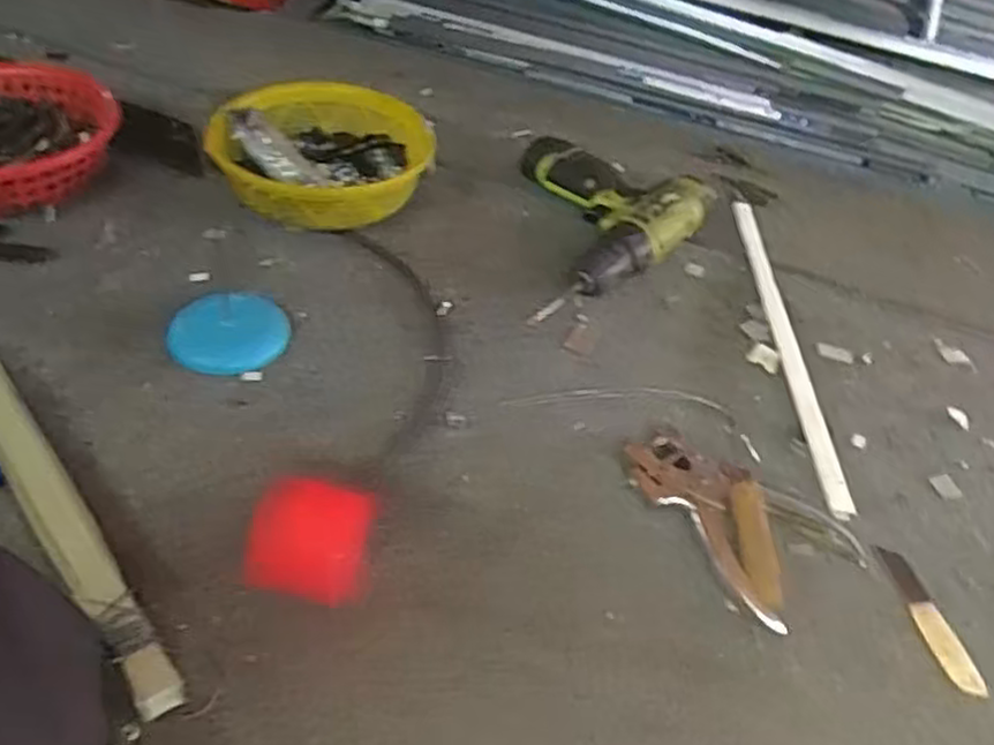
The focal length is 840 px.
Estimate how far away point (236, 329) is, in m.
0.605
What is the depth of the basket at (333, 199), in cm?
72.9
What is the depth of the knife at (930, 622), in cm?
52.5
